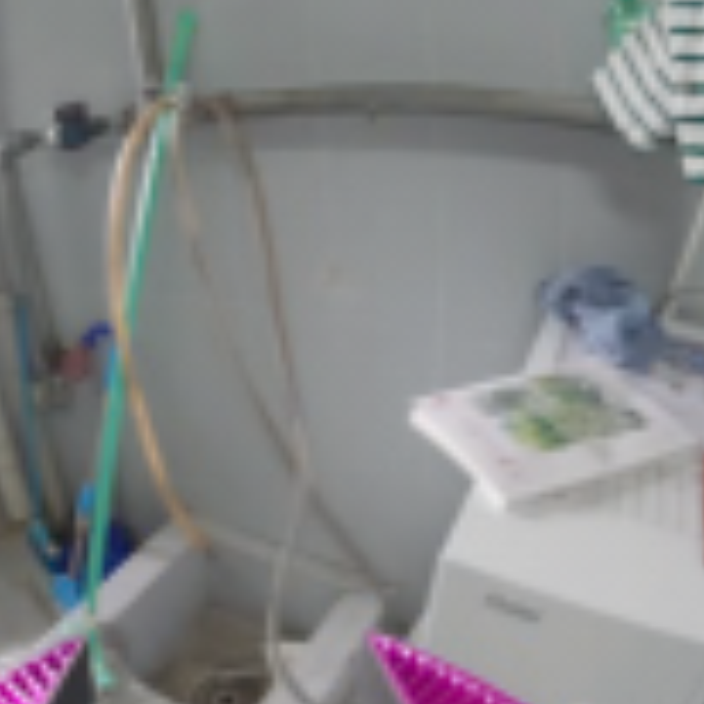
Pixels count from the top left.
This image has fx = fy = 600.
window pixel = no window in this image
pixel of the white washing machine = [666, 632]
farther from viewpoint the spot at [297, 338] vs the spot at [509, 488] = spot at [297, 338]
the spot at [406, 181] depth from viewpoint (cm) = 92.5
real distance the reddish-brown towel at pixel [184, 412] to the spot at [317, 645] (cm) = not in the image
